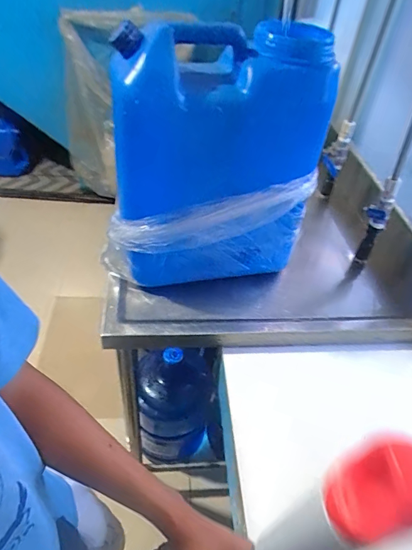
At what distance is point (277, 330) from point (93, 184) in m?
1.675

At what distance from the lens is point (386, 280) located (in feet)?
2.847

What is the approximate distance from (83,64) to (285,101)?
1454 mm

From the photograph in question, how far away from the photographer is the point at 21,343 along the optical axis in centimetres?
39.7

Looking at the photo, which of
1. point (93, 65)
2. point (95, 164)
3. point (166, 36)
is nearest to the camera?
point (166, 36)

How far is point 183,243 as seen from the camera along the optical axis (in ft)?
2.115

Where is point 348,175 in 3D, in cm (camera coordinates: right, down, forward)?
(34.6, -24.1, 95.1)

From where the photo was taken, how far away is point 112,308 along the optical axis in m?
0.705

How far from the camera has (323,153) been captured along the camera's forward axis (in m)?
0.873

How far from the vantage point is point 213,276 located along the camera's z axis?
0.722 meters

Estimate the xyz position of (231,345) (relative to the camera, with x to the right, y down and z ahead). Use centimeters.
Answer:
(4.5, 12.4, 69.4)

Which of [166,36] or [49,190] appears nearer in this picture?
[166,36]

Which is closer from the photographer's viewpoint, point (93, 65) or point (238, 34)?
point (238, 34)

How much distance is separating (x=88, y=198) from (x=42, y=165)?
36.8 centimetres

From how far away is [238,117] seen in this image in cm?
53.5

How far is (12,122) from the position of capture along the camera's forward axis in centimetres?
217.4

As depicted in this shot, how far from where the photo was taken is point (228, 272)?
0.726m

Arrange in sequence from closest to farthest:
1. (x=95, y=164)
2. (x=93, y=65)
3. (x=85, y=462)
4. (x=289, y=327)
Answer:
(x=85, y=462)
(x=289, y=327)
(x=93, y=65)
(x=95, y=164)

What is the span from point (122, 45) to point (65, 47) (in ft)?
4.725

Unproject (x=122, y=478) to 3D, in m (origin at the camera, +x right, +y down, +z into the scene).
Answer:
(-0.091, 0.221, 0.427)

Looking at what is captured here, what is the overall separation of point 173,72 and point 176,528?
53.8 centimetres

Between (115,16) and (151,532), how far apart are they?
179.5 centimetres

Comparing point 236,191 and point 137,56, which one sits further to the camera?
point 236,191
